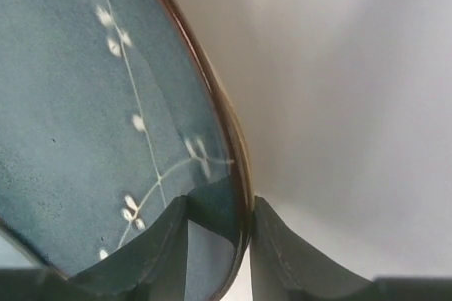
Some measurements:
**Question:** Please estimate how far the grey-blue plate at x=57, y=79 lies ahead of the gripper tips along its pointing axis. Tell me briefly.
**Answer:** Approximately 0.046 metres.

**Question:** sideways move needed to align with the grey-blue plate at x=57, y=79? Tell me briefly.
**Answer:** My estimate is 0.066 metres to the left.

